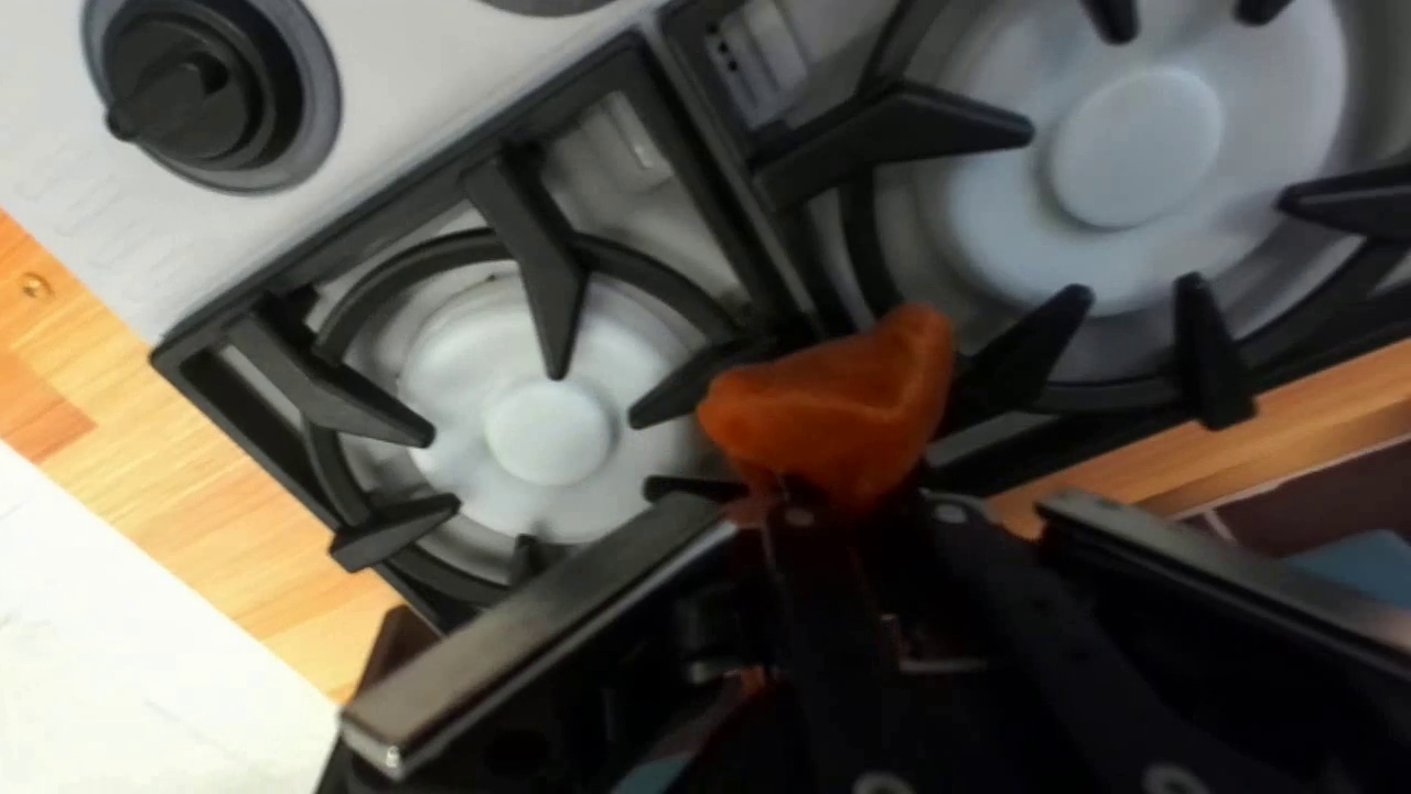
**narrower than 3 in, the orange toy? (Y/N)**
Y

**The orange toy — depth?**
5.1 in

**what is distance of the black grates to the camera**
6.2 in

